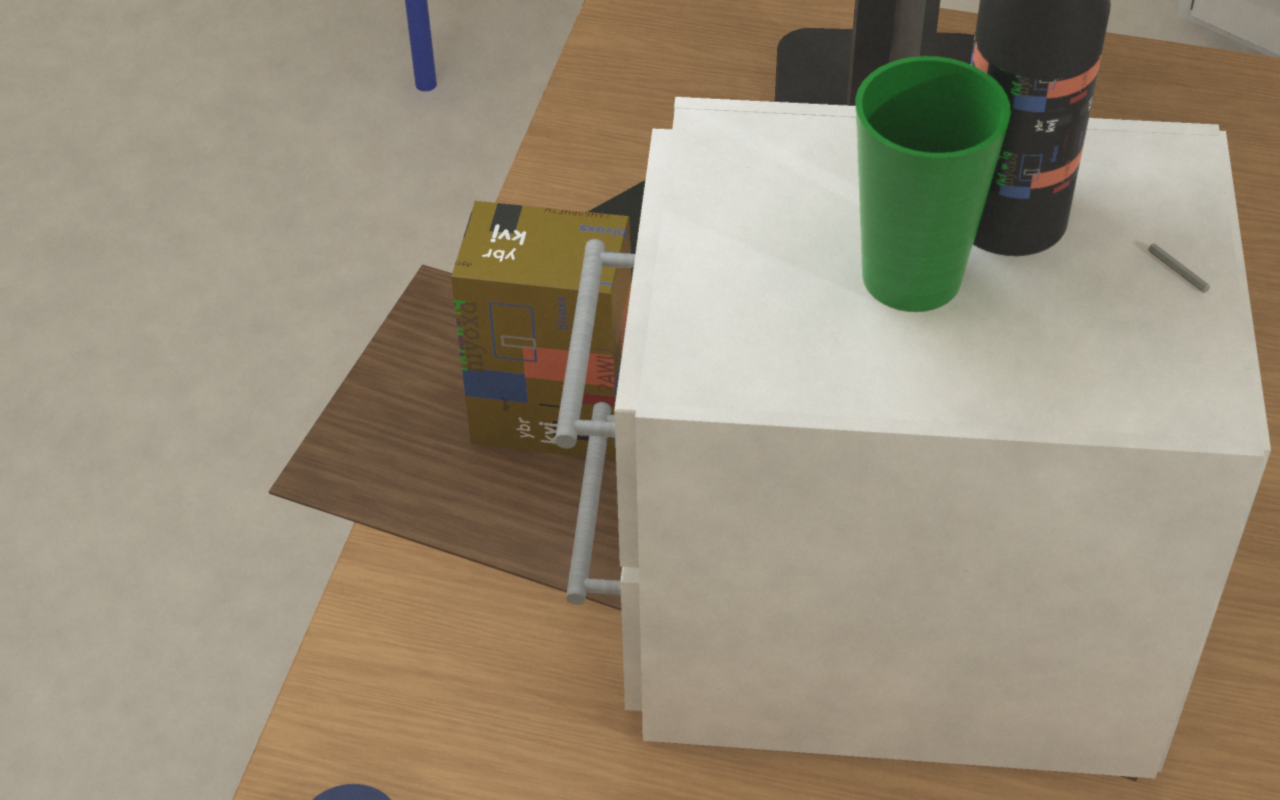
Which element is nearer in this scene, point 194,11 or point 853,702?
point 853,702

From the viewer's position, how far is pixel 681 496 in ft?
3.308

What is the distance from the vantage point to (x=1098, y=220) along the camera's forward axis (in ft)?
3.446

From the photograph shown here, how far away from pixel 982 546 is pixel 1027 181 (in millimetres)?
181

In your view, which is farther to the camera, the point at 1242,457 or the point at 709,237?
the point at 709,237

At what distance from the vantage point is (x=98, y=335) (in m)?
2.356

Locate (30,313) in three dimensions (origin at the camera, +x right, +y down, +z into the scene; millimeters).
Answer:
(-710, -101, 2380)

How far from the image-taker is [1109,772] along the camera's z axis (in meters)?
1.161

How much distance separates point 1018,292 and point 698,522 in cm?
19.6

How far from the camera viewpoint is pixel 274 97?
262.8 cm

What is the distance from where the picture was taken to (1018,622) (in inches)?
41.77

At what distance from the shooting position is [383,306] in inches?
93.70

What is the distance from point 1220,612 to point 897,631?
27.0cm

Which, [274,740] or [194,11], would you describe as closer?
[274,740]

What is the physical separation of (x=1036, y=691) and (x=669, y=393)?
0.288 m

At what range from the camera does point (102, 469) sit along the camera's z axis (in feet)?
7.296

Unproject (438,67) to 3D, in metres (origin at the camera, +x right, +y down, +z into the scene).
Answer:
(-0.263, -0.433, 2.663)
